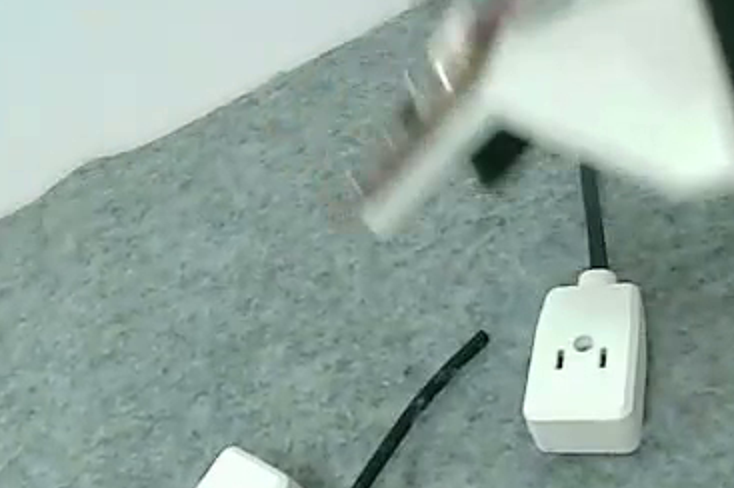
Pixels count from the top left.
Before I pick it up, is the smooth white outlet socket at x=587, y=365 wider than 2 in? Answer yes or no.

no

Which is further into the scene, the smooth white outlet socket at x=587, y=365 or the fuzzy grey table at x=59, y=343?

the fuzzy grey table

